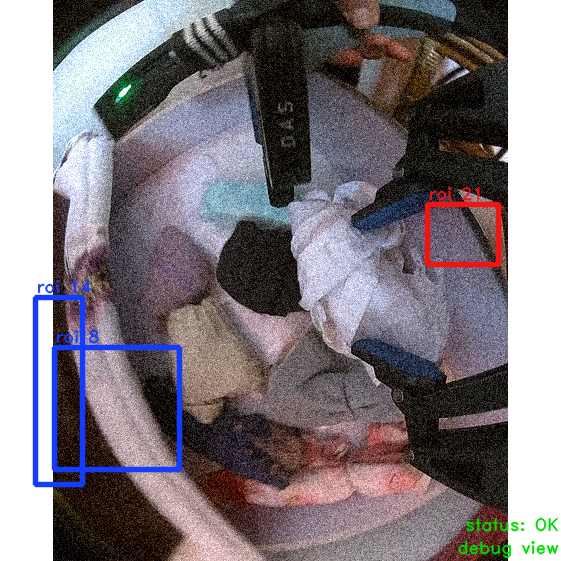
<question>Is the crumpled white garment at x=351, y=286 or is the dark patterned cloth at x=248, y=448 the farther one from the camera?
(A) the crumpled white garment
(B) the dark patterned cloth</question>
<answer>B</answer>
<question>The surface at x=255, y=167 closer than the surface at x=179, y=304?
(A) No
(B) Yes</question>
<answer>A</answer>
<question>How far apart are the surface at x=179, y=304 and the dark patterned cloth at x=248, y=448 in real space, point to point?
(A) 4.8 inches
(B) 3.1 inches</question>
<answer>A</answer>
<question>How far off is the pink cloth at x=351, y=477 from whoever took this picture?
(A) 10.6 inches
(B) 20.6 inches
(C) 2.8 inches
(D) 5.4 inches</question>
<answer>D</answer>
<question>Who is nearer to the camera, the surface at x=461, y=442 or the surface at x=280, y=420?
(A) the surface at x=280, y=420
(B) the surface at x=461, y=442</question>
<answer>B</answer>
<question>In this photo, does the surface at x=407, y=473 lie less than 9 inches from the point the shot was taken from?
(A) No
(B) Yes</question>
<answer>B</answer>
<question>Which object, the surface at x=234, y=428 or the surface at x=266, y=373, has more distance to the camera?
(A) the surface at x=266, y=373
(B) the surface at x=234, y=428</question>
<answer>A</answer>
